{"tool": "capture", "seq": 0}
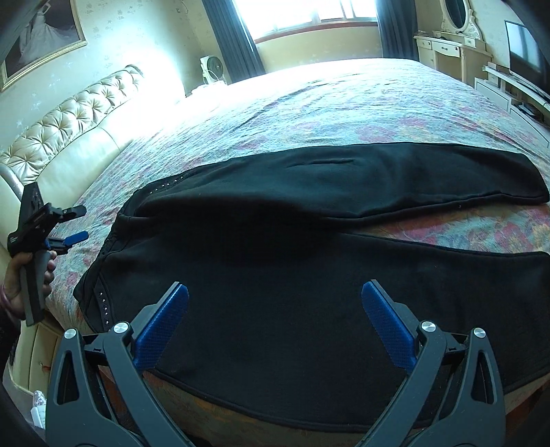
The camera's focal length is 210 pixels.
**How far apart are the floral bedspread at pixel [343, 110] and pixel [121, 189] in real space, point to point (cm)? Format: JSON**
{"value_cm": 62.6}

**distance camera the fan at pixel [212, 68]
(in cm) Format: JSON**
{"value_cm": 216.2}

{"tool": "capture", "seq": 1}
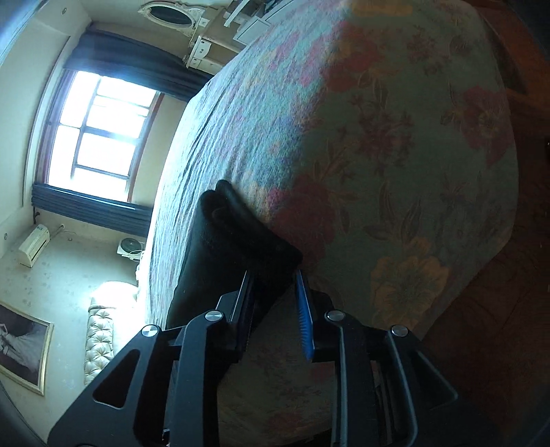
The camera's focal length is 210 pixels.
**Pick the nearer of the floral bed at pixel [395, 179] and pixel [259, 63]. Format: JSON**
{"value": "floral bed at pixel [395, 179]"}

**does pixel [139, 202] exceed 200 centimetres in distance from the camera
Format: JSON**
{"value": true}

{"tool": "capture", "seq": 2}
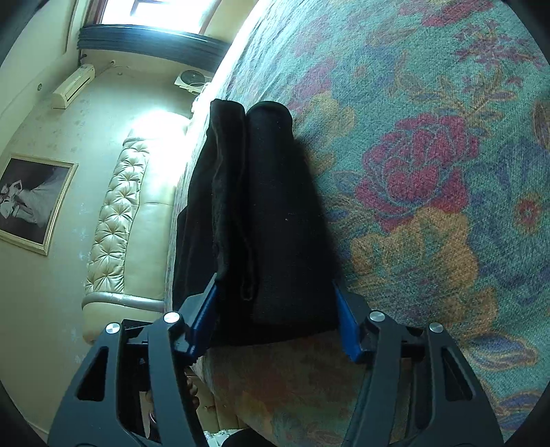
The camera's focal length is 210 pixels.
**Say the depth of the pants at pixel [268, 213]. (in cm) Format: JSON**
{"value_cm": 11.9}

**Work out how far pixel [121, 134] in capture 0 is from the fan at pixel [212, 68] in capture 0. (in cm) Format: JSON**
{"value_cm": 186.2}

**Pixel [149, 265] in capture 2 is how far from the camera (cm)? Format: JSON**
{"value_cm": 106.3}

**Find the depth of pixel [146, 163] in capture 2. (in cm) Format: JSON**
{"value_cm": 134.8}

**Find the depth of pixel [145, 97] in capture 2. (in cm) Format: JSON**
{"value_cm": 196.0}

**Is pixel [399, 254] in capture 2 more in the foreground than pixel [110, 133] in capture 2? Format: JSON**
{"value": true}

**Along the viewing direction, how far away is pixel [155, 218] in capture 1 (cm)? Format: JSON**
{"value_cm": 107.8}

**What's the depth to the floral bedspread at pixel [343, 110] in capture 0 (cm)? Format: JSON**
{"value_cm": 39.9}

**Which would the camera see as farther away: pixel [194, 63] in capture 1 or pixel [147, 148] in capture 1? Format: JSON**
{"value": "pixel [147, 148] in capture 1"}

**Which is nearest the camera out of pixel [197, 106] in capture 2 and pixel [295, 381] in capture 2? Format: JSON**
{"value": "pixel [295, 381] in capture 2"}

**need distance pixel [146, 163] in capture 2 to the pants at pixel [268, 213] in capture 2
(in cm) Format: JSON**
{"value_cm": 162.8}

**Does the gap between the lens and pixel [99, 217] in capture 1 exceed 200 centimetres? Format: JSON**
{"value": true}

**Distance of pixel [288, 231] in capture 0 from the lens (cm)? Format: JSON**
{"value_cm": 20.8}

